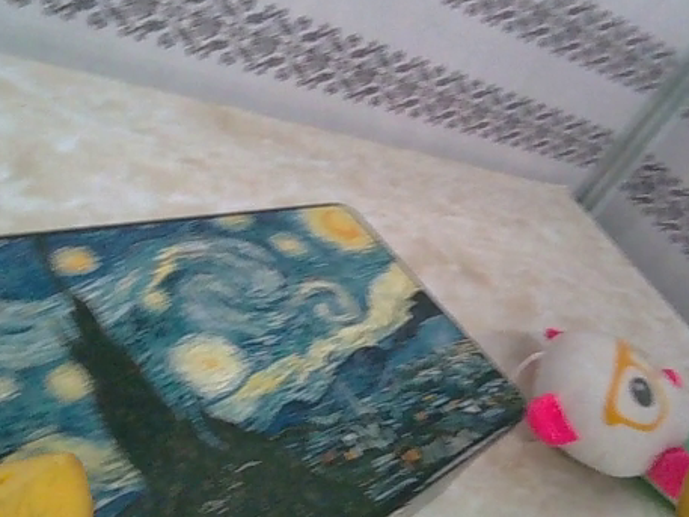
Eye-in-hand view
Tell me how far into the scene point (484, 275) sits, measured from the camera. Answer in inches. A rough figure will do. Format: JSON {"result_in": 23}
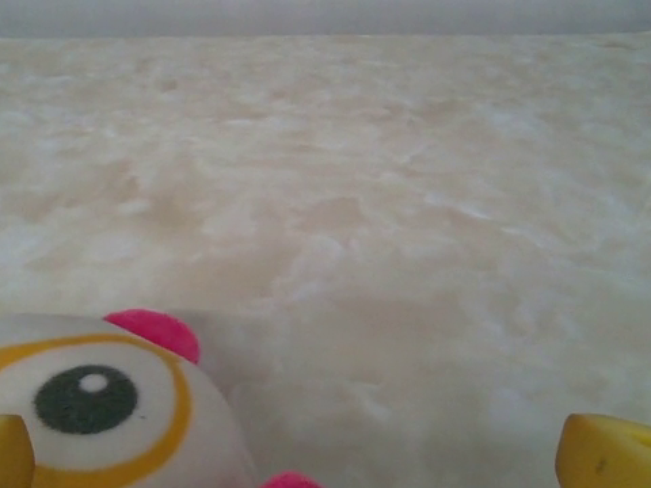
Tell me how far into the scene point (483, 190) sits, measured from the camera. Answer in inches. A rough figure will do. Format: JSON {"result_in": 11}
